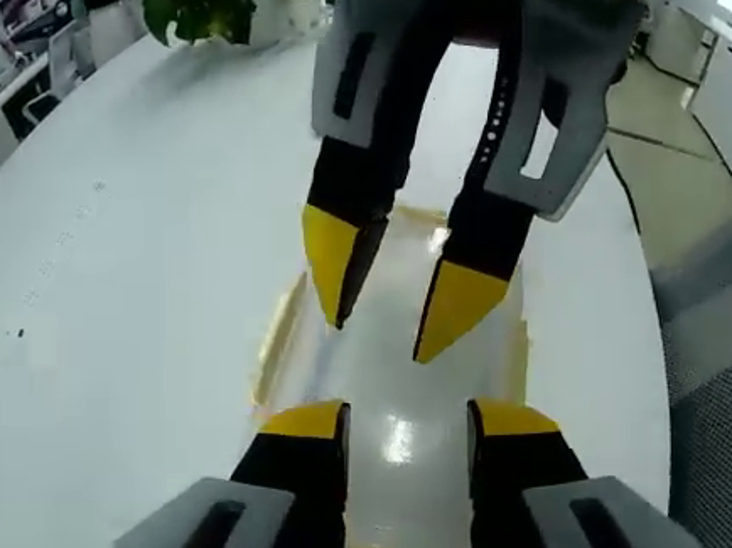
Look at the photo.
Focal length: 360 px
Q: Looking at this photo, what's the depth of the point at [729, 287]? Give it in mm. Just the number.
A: 165
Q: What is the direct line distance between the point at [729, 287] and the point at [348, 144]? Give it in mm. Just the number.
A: 291
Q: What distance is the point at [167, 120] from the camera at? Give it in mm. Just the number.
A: 428
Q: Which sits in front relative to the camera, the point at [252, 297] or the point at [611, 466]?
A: point at [611, 466]
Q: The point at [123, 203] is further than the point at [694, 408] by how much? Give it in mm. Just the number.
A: 164
